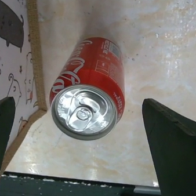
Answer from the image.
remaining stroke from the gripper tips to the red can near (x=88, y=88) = 0.8 in
